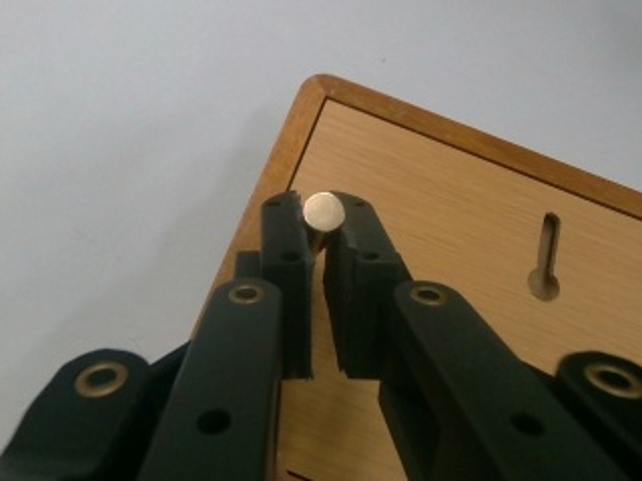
**Question:** Check the photo: how much farther is pixel (147,289) than the small round pale metal peg near (324,209), in centimeters? Reply in plain English.
**Answer:** The depth of pixel (147,289) exceeds that of the small round pale metal peg near (324,209) by 3.7 cm.

**Question:** How far into the scene is pixel (420,305), counting from the camera, in centimeters? Reply in plain English.
**Answer:** The picture puts pixel (420,305) at a depth of 7.5 cm.

**Question:** What is the distance between the camera and pixel (181,245), in centimeters? Reply in plain English.
**Answer:** Measured from the camera, pixel (181,245) is 14.8 cm away.

**Question:** Quick one: depth of pixel (358,51), in centimeters? Reply in plain English.
**Answer:** Measured from the camera, pixel (358,51) is 21.8 cm away.

**Question:** Estimate how far from the lens pixel (562,115) is. In centimeters, please. Reply in plain English.
**Answer:** The distance from the camera to pixel (562,115) is 22.8 cm.

**Question:** Find the depth of pixel (528,81). In centimeters, please. Reply in plain English.
**Answer:** In camera coordinates, pixel (528,81) has a depth of 23.5 cm.

**Question:** How far from the camera would you say pixel (71,345) is, in centimeters? Reply in plain English.
**Answer:** In this image, the depth of pixel (71,345) is roughly 12.4 cm.

